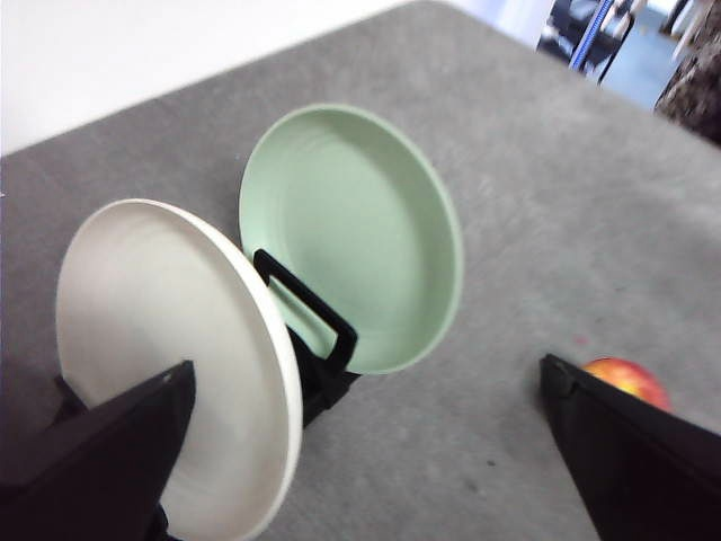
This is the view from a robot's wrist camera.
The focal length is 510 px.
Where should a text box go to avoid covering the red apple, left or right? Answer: left
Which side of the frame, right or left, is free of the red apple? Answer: left
